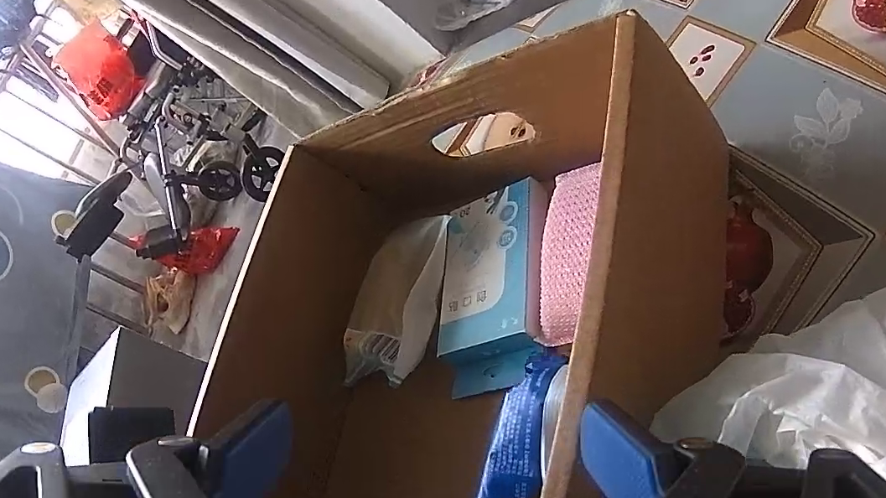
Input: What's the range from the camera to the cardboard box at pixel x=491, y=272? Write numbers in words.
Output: Thirty-nine centimetres.
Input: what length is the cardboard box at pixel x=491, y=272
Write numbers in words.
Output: Thirteen centimetres.
